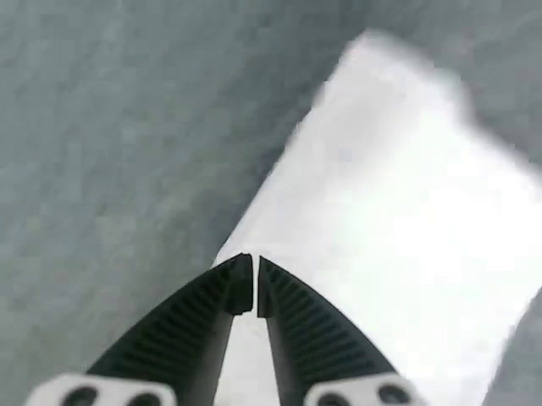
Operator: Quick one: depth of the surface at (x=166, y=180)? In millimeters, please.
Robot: 174 mm
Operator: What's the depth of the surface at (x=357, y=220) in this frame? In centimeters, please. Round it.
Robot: 18 cm
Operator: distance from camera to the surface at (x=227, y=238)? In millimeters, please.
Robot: 178 mm
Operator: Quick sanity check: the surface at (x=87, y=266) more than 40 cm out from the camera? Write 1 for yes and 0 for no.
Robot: 0
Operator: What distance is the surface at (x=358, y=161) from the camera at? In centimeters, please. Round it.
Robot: 18 cm
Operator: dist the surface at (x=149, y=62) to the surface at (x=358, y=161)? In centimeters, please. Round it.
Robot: 10 cm
